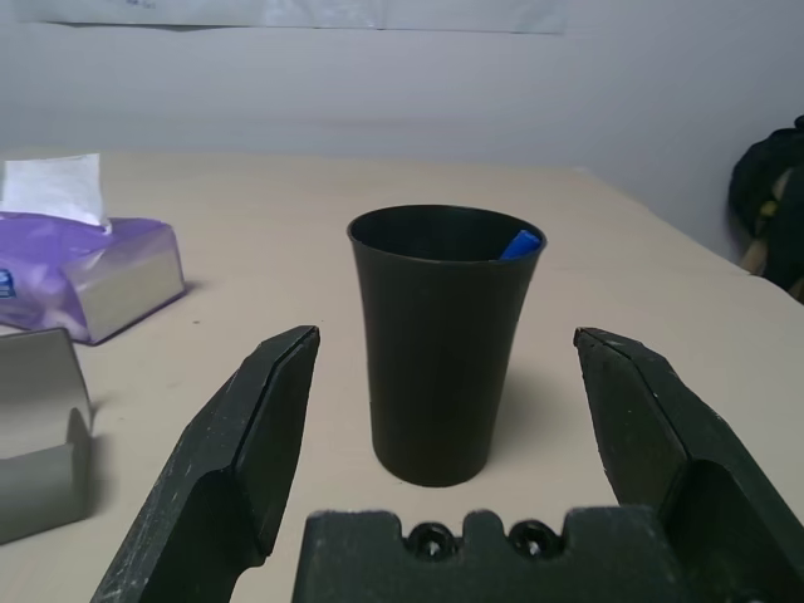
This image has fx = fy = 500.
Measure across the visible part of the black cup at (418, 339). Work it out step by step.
Physical size ≈ 13.3 cm
Opposite edges: (384, 468), (454, 206)
Size in the image = √((454 - 384)² + (468 - 206)²) = 271 px
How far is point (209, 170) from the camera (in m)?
0.915
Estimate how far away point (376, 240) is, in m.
0.230
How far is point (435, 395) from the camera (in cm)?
20.9
